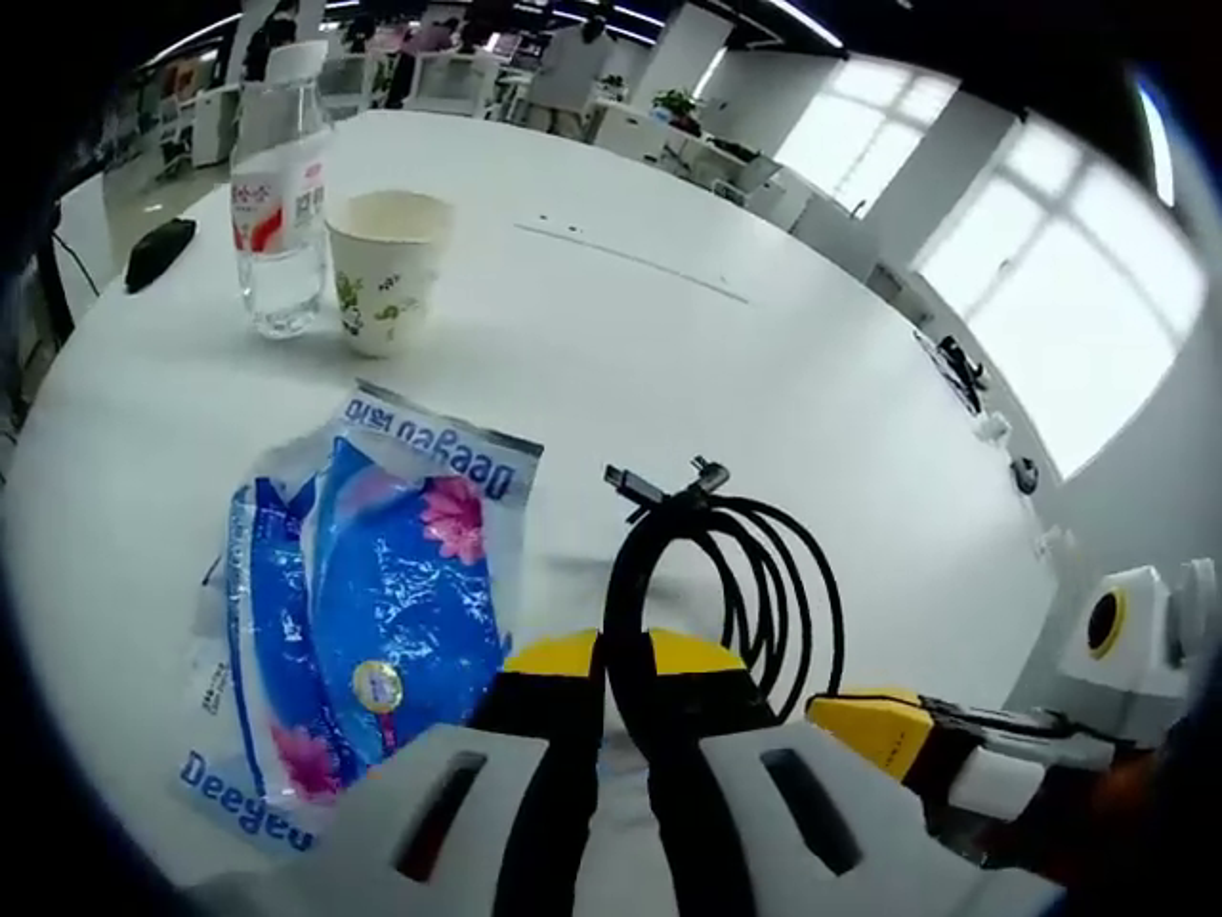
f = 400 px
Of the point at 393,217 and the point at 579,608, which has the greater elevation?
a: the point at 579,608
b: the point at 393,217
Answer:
b
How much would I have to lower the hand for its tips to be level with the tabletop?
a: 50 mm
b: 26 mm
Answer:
a
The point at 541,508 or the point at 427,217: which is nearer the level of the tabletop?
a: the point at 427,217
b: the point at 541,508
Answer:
b
